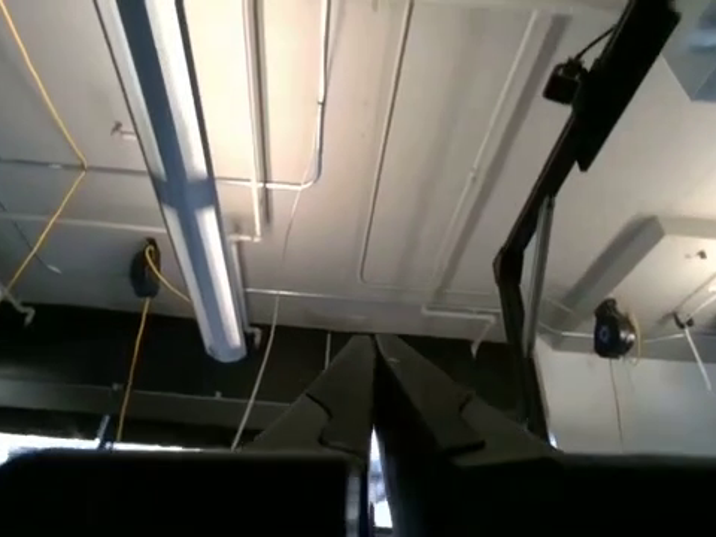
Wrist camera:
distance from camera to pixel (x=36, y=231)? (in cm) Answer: 283.3 centimeters
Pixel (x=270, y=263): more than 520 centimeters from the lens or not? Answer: no
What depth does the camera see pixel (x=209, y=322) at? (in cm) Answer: 230.7 centimeters
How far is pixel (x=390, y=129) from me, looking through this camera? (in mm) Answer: 2284 millimeters
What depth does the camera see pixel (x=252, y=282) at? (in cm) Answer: 332.9 centimeters
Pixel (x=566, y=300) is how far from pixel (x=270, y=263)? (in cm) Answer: 201.6 centimeters
